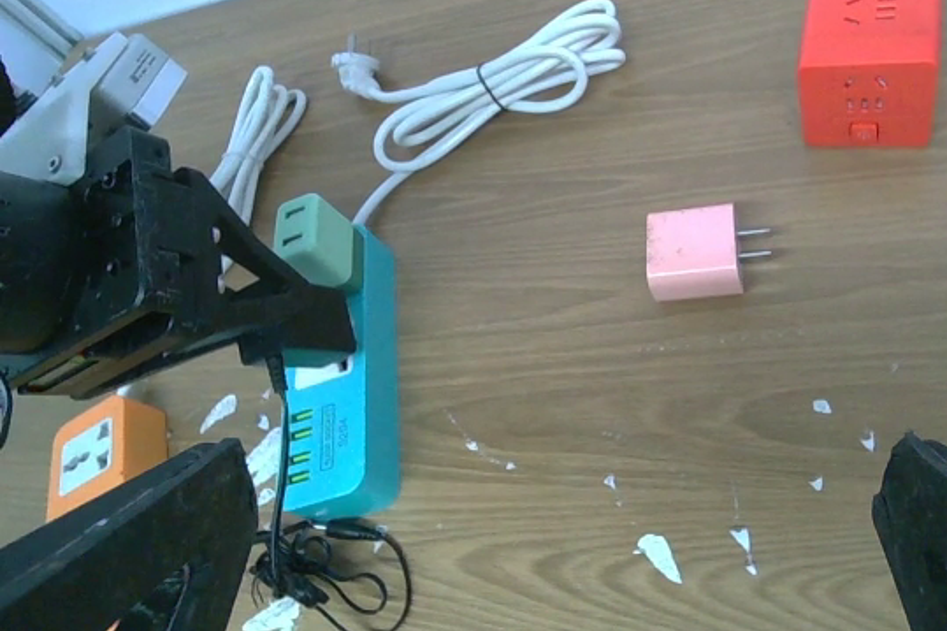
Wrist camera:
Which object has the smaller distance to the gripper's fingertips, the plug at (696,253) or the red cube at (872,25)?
the plug
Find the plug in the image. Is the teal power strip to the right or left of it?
left
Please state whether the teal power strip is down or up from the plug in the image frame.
down
